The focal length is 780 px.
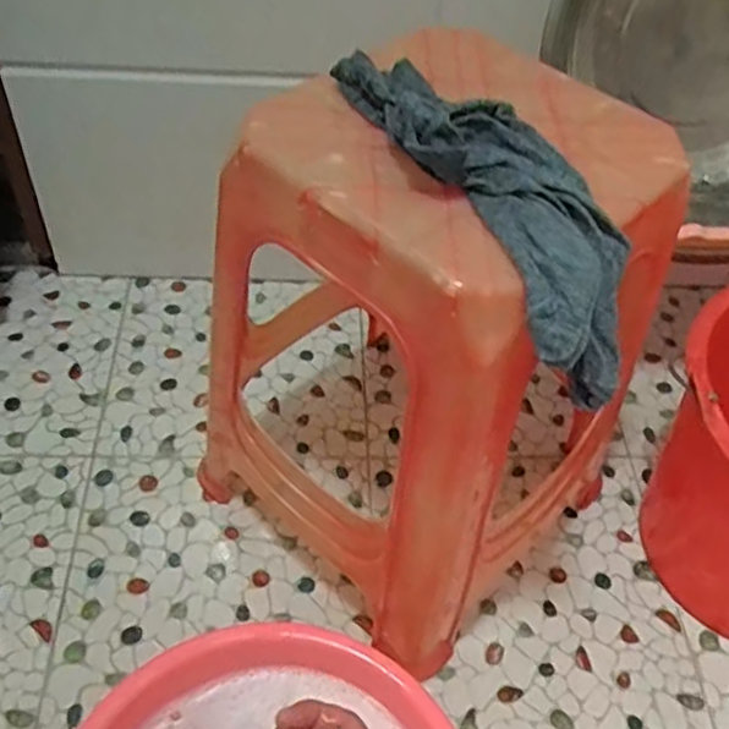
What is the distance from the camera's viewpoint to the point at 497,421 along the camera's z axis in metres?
0.502

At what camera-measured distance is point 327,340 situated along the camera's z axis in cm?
98.3

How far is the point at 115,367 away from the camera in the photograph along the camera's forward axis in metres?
0.918

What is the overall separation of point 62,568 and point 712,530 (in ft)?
1.982

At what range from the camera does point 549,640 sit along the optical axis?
751 mm

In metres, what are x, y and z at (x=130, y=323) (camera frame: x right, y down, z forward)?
(-0.293, -0.051, 0.975)

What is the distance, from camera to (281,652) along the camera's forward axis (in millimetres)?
613

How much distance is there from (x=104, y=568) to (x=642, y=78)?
731mm

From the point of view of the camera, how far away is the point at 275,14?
989 mm

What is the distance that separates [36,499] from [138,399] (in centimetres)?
15.7

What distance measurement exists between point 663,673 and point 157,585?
0.489 m

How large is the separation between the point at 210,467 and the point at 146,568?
116 mm

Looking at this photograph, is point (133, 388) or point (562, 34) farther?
point (133, 388)

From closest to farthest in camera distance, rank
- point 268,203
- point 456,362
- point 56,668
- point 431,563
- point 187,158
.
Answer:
1. point 456,362
2. point 268,203
3. point 431,563
4. point 56,668
5. point 187,158

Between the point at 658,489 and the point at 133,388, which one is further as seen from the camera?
the point at 133,388

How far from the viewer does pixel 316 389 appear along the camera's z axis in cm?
93.2

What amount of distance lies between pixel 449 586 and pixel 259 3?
72.7cm

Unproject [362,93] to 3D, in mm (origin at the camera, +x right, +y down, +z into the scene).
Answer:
(-1, -182, 524)

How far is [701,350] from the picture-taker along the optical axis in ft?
2.213

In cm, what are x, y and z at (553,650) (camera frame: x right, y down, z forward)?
(18.0, 27.3, 74.5)

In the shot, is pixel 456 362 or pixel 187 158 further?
pixel 187 158

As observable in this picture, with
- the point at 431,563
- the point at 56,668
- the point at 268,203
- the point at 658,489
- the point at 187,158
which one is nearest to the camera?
the point at 268,203

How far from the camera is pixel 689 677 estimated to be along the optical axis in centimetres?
73.5
